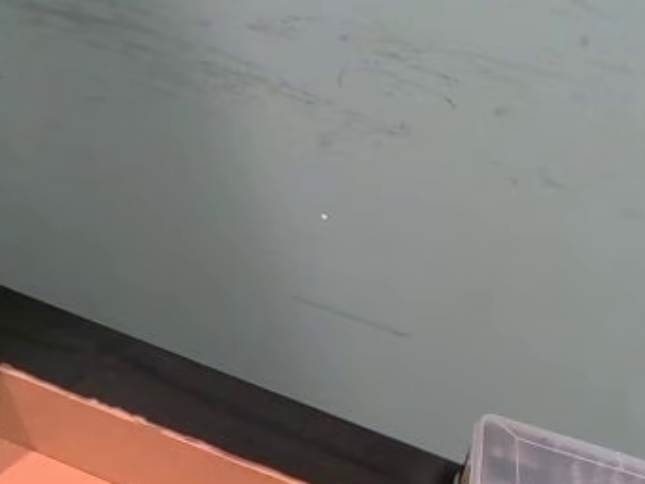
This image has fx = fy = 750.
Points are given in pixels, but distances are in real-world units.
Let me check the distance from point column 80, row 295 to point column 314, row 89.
36.6 centimeters

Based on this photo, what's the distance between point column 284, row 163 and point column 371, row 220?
10.0 centimeters

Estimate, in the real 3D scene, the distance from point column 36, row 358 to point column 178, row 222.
34.8 centimeters

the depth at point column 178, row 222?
77.6 centimeters

